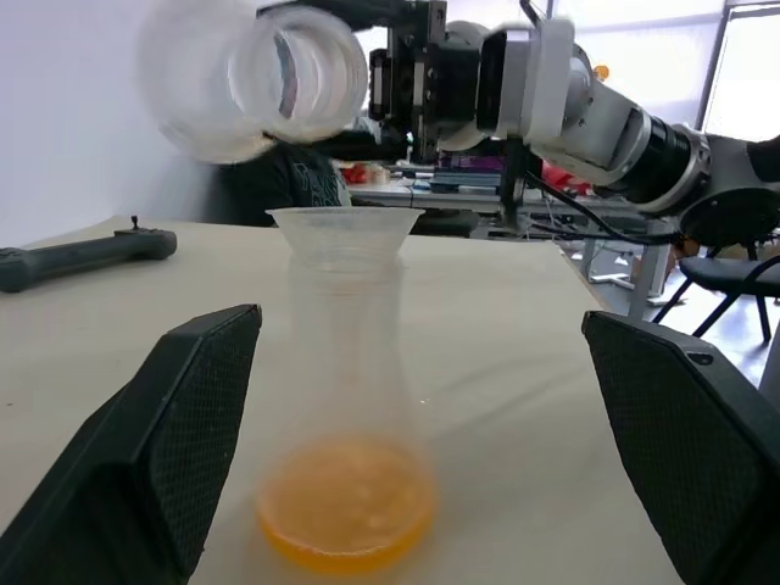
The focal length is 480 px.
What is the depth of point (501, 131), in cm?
26.8
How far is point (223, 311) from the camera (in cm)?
10.0
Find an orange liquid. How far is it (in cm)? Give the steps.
Location: (345, 506)
Endpoints: (264, 534), (431, 478)
Span in pixels = √((431 - 264)² + (534 - 478)²) = 176 px
Real span ≈ 8.7 cm
Depth = focal length · real span / span in pixels = 480 · 8.7 / 176 = 23.7 cm
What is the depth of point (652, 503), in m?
0.076
